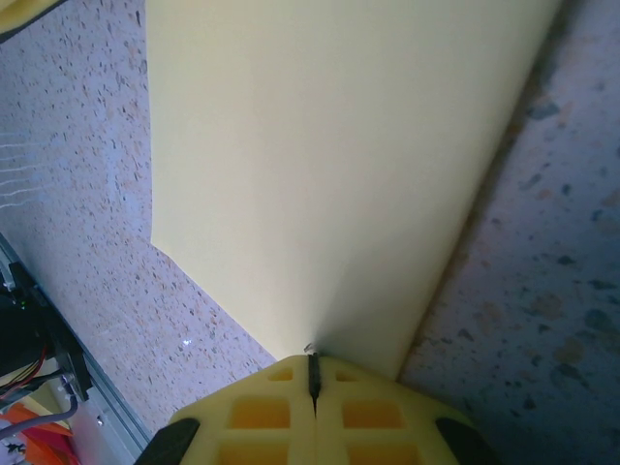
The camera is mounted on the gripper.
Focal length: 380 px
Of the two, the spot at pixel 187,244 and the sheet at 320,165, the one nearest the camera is the sheet at 320,165.
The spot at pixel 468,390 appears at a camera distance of 6.6 cm.
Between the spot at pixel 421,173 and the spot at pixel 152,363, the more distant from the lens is the spot at pixel 152,363.
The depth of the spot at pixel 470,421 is 6.2 cm.
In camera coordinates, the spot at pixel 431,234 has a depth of 6.2 cm.
